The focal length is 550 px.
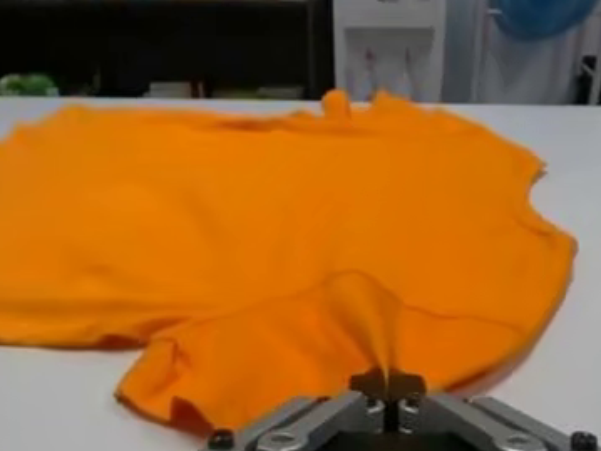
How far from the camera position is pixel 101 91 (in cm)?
207.9

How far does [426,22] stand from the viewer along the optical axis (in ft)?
4.703

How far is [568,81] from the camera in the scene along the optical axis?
1765 mm

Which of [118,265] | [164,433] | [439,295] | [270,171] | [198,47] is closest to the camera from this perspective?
[164,433]

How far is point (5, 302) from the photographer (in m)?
0.328

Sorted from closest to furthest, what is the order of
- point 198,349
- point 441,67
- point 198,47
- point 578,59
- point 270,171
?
point 198,349
point 270,171
point 441,67
point 578,59
point 198,47

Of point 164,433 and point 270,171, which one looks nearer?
point 164,433

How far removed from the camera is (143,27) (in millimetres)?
1950

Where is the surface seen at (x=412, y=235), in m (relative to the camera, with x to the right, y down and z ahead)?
(0.076, 0.007, 0.366)

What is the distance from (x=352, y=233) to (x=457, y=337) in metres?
0.130

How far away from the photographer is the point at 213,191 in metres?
0.445

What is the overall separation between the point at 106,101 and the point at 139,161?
294 millimetres

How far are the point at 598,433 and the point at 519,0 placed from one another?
1370 mm

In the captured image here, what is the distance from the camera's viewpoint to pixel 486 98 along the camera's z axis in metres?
1.842

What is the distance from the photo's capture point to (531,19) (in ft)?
4.453

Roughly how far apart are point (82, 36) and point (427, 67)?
1227 millimetres

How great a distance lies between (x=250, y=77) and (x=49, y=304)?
1720 mm

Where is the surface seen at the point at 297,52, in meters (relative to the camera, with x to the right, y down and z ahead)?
(-0.006, -0.577, 1.879)

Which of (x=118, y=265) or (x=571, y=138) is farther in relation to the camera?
(x=571, y=138)

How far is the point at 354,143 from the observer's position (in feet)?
1.732

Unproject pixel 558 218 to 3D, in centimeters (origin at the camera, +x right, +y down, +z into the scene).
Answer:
(19.0, -0.5, 38.6)

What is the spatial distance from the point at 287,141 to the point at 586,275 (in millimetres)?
314

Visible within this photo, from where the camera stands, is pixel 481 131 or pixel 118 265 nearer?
pixel 118 265
